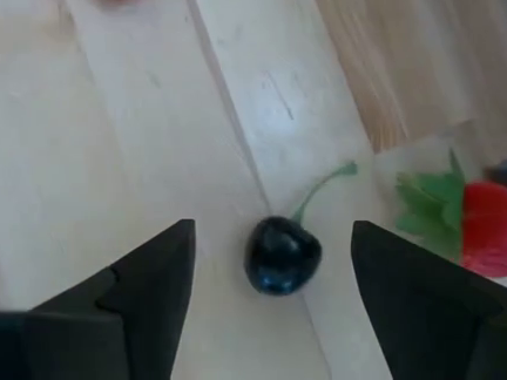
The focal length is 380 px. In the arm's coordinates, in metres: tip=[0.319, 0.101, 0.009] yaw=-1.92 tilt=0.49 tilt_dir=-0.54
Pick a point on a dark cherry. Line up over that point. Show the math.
Dark cherry: at (276, 256)
Going straight down, the gripper lands at: (266, 233)
Offset right in the picture ≈ 0.004 m
Offset up in the picture ≈ -0.007 m
Picture right, in the arm's axes = (cos(yaw), sin(yaw)) = (cos(-1.92), sin(-1.92)) = (-0.342, -0.940)
Picture up, in the arm's axes = (-sin(yaw), cos(yaw)) = (0.940, -0.342)
Move = offset right × picture right + offset up × picture up = 0.004 × (-0.342, -0.940) + (-0.007) × (0.940, -0.342) = (-0.008, -0.001) m
Goal = tip + move = (0.319, 0.101) + (-0.008, -0.001) = (0.311, 0.100) m
Distance to move = √((-0.008)² + (-0.001)²) = 0.008 m
Lined up already (within 0.02 m)? 0.008 < 0.02, so yes
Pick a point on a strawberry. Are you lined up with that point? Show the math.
Strawberry: at (492, 228)
Going straight down, the gripper lands at: (266, 233)
Offset right in the picture ≈ 0.074 m
Offset up in the picture ≈ 0.001 m
Picture right, in the arm's axes = (cos(yaw), sin(yaw)) = (cos(-1.92), sin(-1.92)) = (-0.342, -0.940)
Picture up, in the arm's axes = (-sin(yaw), cos(yaw)) = (0.940, -0.342)
Move = offset right × picture right + offset up × picture up = 0.074 × (-0.342, -0.940) + 0.001 × (0.940, -0.342) = (-0.024, -0.070) m
Goal = tip + move = (0.319, 0.101) + (-0.024, -0.070) = (0.295, 0.031) m
Distance to move = √((-0.024)² + (-0.070)²) = 0.074 m
Lined up (within 0.02 m)? 0.074 ≥ 0.02, so no
